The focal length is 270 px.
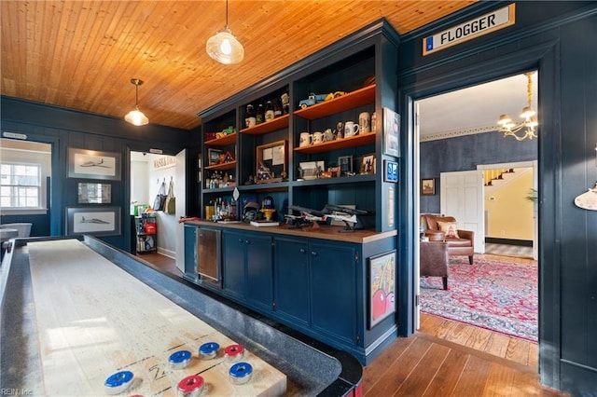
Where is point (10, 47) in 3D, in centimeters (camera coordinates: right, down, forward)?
(-270, -142, 256)

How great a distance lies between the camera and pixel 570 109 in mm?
1735

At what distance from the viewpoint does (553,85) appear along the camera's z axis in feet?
5.87

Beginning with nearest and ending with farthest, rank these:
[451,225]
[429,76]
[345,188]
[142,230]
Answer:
[429,76] < [345,188] < [451,225] < [142,230]

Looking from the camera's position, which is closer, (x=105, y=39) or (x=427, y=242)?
(x=105, y=39)

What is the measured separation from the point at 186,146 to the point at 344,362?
581 centimetres

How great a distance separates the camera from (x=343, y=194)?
290cm

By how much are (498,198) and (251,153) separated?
25.6 ft

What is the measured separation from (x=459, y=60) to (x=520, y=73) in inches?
16.8

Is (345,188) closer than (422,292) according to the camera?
Yes

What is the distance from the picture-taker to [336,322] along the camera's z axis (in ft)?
7.16

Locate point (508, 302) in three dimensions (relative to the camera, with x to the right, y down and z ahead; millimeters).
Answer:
(2510, 1241, 3254)

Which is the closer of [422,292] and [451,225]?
[422,292]

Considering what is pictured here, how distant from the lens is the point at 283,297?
2.60 m

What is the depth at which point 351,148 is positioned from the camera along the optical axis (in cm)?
284

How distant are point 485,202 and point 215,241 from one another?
819 cm

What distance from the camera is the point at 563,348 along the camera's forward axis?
1732 mm

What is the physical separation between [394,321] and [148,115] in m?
4.79

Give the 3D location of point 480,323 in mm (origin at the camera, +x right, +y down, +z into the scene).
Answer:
(1808, 1244, 2703)

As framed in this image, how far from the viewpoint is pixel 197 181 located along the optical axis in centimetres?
562

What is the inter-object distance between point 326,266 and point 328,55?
1.95 meters

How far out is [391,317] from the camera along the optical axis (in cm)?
239

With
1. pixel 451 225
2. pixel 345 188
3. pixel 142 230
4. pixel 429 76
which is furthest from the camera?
pixel 142 230
